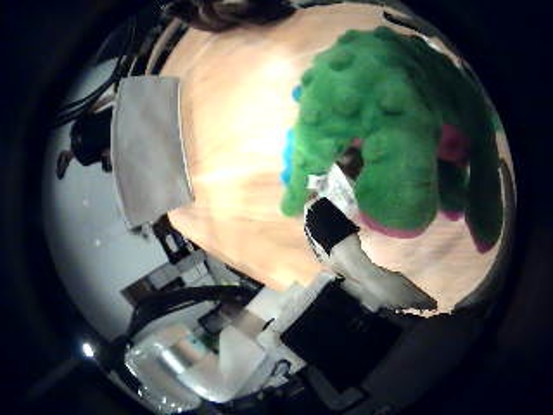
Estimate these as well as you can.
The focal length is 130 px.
Based on this photo, what's the distance between the spot at pixel x=239, y=180 and the spot at pixel x=222, y=121?
A. 5.7 cm B. 9.1 cm
B. 9.1 cm
I need to know: is the spot at pixel x=308, y=256 nearer the camera than the spot at pixel x=287, y=277 is?
A. Yes B. No
A. Yes
Range to the spot at pixel x=287, y=213?
A. 7.0 cm B. 13.4 cm
B. 13.4 cm
Estimate how far the spot at pixel x=287, y=213 lies from the spot at pixel x=218, y=170 in the physical scene.
A. 41.7 cm B. 24.2 cm C. 8.2 cm D. 14.1 cm
D. 14.1 cm
What's the camera's distance to the spot at pixel x=189, y=137?
A. 22.2 cm B. 12.6 cm C. 4.1 cm D. 7.2 cm
A. 22.2 cm
Checking: how far is the spot at pixel x=239, y=180 from my camera right now?
A. 9.5 cm B. 18.0 cm
B. 18.0 cm
Which is the closer of the two, the spot at pixel x=222, y=121 or the spot at pixel x=218, y=170?
A. the spot at pixel x=218, y=170 B. the spot at pixel x=222, y=121
B. the spot at pixel x=222, y=121
